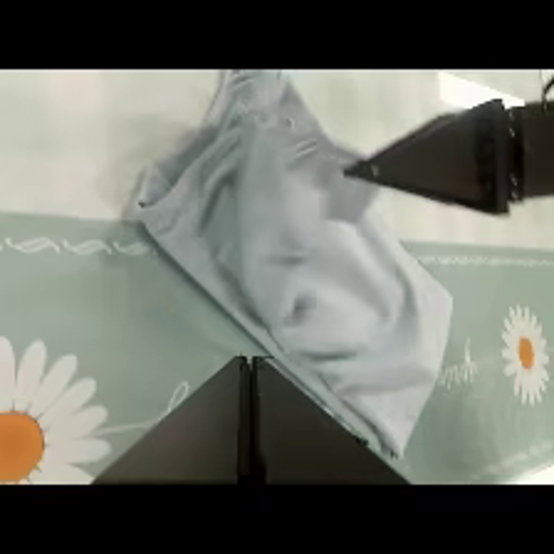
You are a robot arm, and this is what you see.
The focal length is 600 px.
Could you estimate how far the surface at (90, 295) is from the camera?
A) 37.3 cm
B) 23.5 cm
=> A) 37.3 cm
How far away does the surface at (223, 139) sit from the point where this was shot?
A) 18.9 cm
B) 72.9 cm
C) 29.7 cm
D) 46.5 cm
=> D) 46.5 cm
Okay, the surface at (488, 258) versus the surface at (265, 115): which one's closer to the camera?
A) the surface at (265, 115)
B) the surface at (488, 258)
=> A) the surface at (265, 115)
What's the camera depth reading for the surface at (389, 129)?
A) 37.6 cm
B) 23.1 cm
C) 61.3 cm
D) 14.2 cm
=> C) 61.3 cm
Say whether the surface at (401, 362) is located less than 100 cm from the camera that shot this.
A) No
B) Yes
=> B) Yes
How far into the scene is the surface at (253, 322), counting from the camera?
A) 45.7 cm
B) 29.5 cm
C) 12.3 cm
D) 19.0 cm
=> A) 45.7 cm
